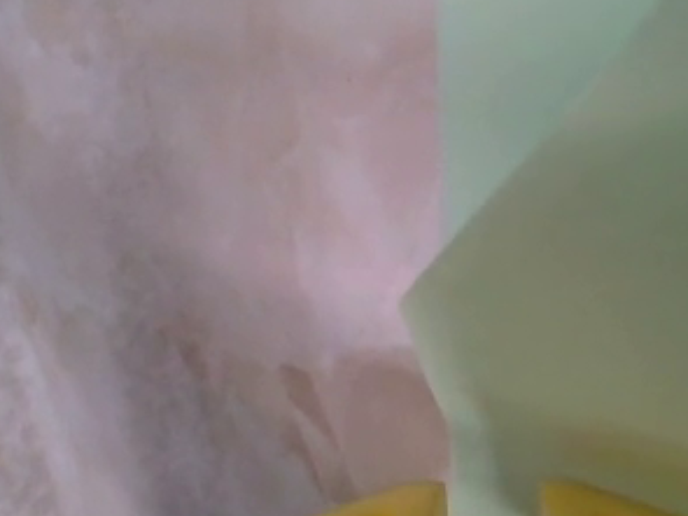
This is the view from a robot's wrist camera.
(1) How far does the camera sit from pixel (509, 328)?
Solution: approx. 93 mm
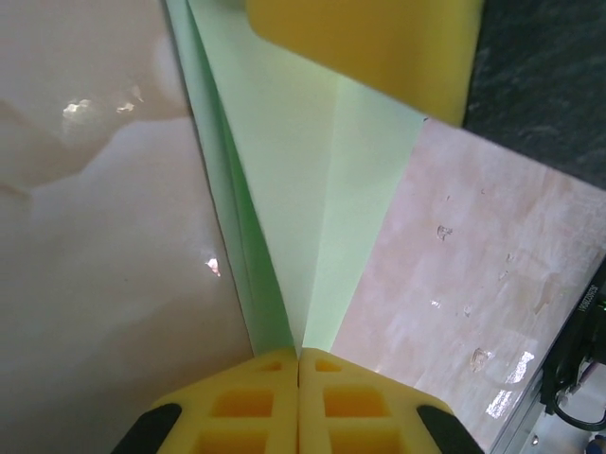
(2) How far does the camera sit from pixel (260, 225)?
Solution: approx. 84 mm
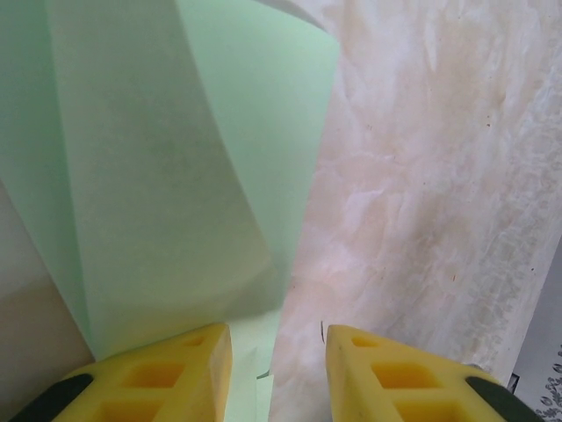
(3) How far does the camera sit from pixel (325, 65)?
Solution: approx. 89 mm
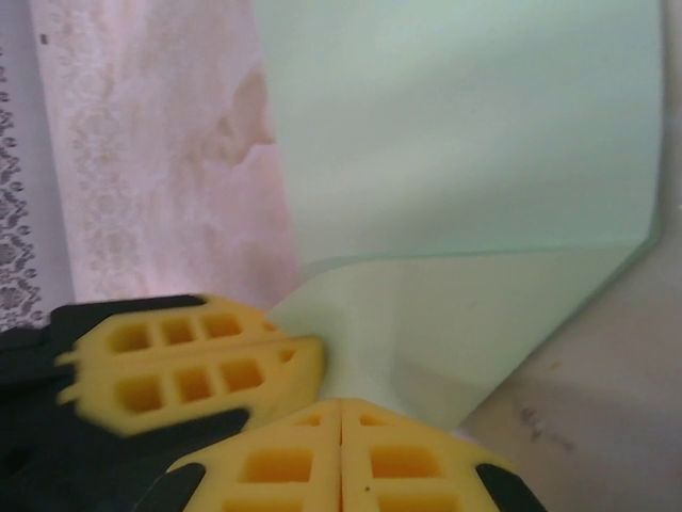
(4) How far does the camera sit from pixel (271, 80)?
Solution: approx. 132 mm
